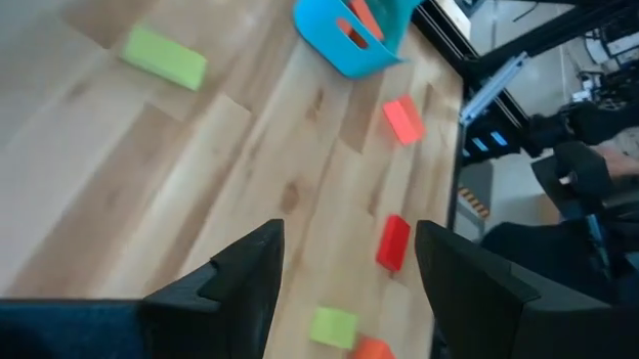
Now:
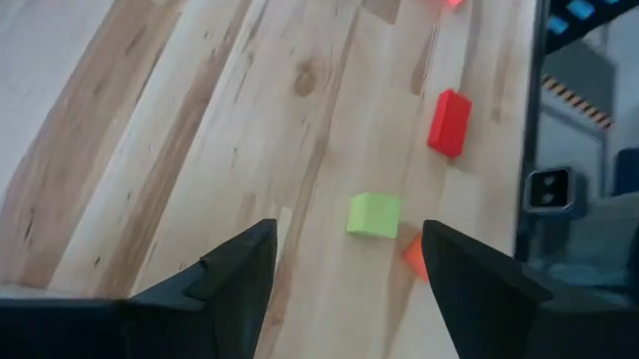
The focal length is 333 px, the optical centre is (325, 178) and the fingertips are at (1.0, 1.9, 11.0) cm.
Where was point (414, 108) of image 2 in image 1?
[369, 227]
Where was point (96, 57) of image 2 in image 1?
[113, 168]
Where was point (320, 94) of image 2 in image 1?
[300, 211]
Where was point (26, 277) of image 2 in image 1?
out of view
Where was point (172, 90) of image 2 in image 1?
[179, 201]
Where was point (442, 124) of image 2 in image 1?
[388, 243]
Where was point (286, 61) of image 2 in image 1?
[277, 180]
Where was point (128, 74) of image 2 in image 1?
[140, 186]
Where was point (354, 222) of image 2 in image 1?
[318, 332]
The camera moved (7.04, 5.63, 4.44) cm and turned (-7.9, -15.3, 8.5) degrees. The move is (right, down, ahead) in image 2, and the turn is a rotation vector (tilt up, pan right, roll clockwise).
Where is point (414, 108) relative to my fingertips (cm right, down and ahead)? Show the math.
Same point in image 1: (369, 227)
Lens distortion: small
With the camera's turn undone = (369, 227) rotated by (7.9, 15.3, -8.5) degrees = (468, 168)
Parallax in y = 168 - 108 = 60 px
Pixels from centre = 168 - 178 = -10 px
Depth = (focal length * move down - pixels from centre * move ahead) / parallax = (333 * 5.63 - (-10) * 4.44) / 60 = (1874.79 - (-44.4)) / 60 = 1919.19 / 60 = 32.0 cm
Right of the camera = (x - centre x) * depth / focal length = (414 - 325) * 32.0 / 333 = 8.6 cm
Down from the camera = (y - centre y) * depth / focal length = (108 - 178) * 32.0 / 333 = -6.7 cm
Offset = (right, down, depth) - fingertips = (8.6, -6.7, 32.0) - (1.0, 1.9, 11.0) = (7.6, -8.6, 21.0) cm
Between the fingers? no
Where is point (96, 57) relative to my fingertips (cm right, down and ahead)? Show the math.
Same point in image 1: (113, 168)
Lens distortion: small
With the camera's turn undone = (113, 168) rotated by (7.9, 15.3, -8.5) degrees = (218, 147)
Parallax in x = 218 - 96 = 122 px
Pixels from centre = 218 - 325 = -107 px
Depth = (focal length * move right - pixels from centre * move ahead) / parallax = (333 * 7.04 - (-107) * 4.44) / 122 = (2344.32 - (-475.08)) / 122 = 2819.4 / 122 = 23.1 cm
Right of the camera: about -16.1 cm
Down from the camera: about -8.5 cm
Offset = (right, down, depth) - fingertips = (-16.1, -8.5, 23.1) - (1.0, 1.9, 11.0) = (-17.1, -10.4, 12.1) cm
Between the fingers? no
